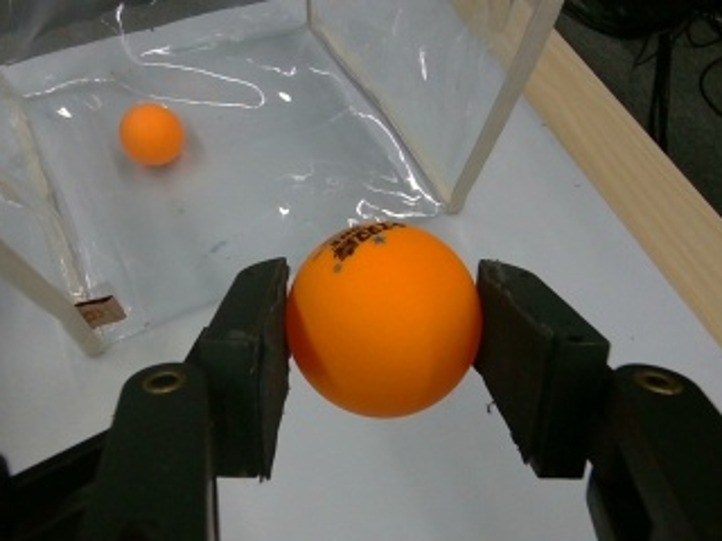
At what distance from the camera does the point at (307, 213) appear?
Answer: Roughly 0.324 m from the viewpoint.
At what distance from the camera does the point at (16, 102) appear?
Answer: Roughly 0.329 m from the viewpoint.
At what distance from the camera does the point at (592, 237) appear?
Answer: Roughly 0.342 m from the viewpoint.
